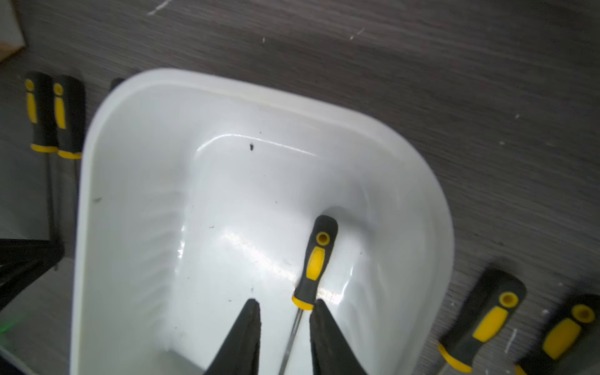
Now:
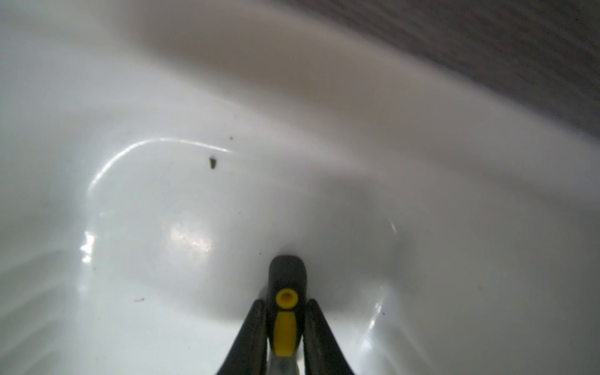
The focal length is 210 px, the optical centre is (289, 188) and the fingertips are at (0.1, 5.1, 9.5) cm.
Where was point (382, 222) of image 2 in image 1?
[353, 186]
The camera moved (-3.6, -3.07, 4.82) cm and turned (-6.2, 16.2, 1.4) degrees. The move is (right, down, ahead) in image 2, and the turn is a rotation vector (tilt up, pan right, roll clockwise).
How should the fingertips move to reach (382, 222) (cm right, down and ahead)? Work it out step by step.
Same point in image 1: (353, 186)
Lens distortion: small
With the camera's turn undone = (353, 186) rotated by (6.2, -16.2, -1.4) degrees = (292, 163)
Shift in x = 292 - 382 = -90 px
Pixels from centre = 292 - 289 = 3 px
Depth = (focal length * move right - pixels from centre * move ahead) / shift = (210 * (-3.6) - 3 * 4.82) / (-90) = (-756 - 14.46) / (-90) = -770.46 / (-90) = 8.6 cm
Right of the camera = (x - centre x) * depth / focal length = (382 - 289) * 8.6 / 210 = 3.8 cm
Down from the camera = (y - centre y) * depth / focal length = (222 - 188) * 8.6 / 210 = 1.4 cm
From the fingertips = (right, down, depth) - fingertips = (3.8, 1.4, 8.6) - (0.1, 5.1, 9.5) = (3.7, -3.7, -0.9) cm
Is that point where the fingertips would close? no
